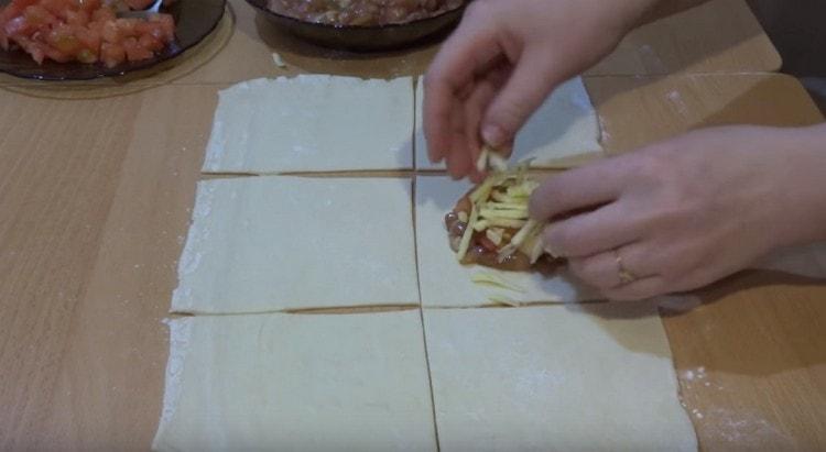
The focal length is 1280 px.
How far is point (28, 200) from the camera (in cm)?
72.1
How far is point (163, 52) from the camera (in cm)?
81.5
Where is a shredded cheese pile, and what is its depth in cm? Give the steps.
Pixel: (503, 209)
Edge pixels: (495, 152), (509, 255)
Size in the image = sqrt((509 - 495)**2 + (255 - 152)**2) = 104 px
True size ~ 5.5 cm
Depth = focal length * true size / size in the image = 1280 * 5.5 / 104 = 67.7 cm
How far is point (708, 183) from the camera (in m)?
0.59
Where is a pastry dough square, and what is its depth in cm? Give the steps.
Pixel: (297, 244)
Edge pixels: (181, 257), (412, 235)
Size in the image = sqrt((412 - 181)**2 + (257 - 235)**2) = 232 px
True size ~ 12.5 cm
Depth = focal length * true size / size in the image = 1280 * 12.5 / 232 = 69.0 cm
